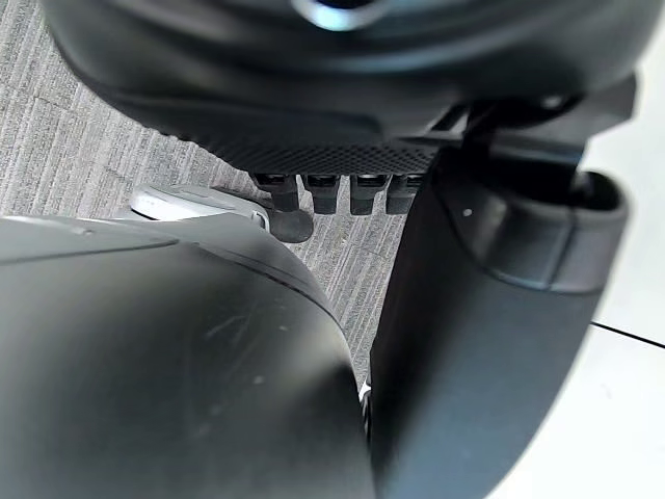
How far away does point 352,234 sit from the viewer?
598 mm

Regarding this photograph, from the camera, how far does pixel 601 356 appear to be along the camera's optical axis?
1.013 feet

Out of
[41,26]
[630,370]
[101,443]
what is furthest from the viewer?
[41,26]

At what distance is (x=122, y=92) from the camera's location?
51 millimetres

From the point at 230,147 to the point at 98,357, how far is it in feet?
0.175

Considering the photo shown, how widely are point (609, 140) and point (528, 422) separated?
46.5 cm

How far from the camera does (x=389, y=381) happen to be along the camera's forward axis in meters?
0.062

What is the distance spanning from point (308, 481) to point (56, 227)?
0.101 meters

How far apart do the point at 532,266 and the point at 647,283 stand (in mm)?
361

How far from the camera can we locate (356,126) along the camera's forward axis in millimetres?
61

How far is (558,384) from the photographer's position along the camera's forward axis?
0.167ft

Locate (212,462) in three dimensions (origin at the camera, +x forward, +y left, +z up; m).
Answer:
(0.045, 0.020, -0.029)

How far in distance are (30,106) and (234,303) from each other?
2.081ft

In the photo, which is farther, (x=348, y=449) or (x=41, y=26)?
(x=41, y=26)

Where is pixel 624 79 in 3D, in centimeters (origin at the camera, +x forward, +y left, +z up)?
(7.1, -6.4, 4.3)

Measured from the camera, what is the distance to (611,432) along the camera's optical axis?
28.0cm

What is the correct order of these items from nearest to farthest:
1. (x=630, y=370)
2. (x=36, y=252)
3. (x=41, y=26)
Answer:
(x=36, y=252) → (x=630, y=370) → (x=41, y=26)

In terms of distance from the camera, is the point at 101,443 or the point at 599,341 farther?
the point at 599,341

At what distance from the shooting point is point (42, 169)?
465mm

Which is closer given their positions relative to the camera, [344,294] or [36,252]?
[36,252]

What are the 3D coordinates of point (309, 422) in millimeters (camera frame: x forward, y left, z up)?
(51, 6, -26)

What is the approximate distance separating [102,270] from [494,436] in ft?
0.267

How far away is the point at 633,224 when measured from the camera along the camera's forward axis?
321mm
